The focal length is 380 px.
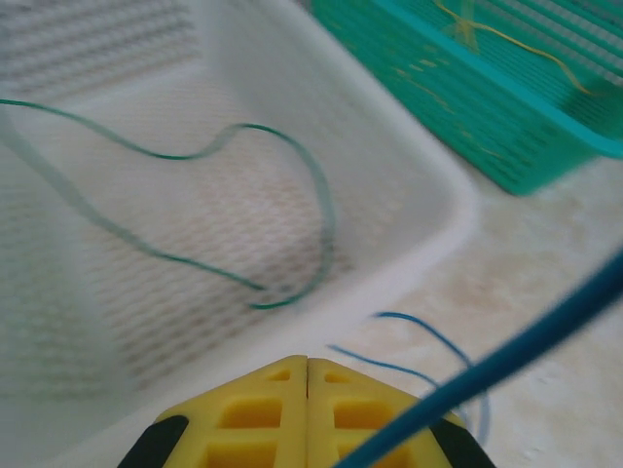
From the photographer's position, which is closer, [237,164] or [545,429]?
[545,429]

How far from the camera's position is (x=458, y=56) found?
263 mm

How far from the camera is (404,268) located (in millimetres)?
181

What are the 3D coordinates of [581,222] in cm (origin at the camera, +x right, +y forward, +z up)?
(23.9, 32.7, 1.2)

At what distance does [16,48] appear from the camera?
11.96 inches

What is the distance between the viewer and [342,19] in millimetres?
351

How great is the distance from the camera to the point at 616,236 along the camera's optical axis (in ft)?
1.06

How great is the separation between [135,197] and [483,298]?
0.934 ft

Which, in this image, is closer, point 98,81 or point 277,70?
point 277,70

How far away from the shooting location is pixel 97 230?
0.29 meters

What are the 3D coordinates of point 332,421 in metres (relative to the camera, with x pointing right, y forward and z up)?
(0.005, 0.064, -0.031)

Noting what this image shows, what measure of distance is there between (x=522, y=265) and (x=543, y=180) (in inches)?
2.71

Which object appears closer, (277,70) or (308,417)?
(308,417)

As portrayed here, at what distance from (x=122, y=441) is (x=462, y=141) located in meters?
0.33

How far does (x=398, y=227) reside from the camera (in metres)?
0.25

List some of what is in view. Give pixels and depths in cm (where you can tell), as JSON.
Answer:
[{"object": "green cable", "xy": [328, 220]}, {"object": "white basket", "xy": [439, 209], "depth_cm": 21.1}]

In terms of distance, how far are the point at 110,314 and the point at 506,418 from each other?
0.901ft

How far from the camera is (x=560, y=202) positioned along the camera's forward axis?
0.34 meters
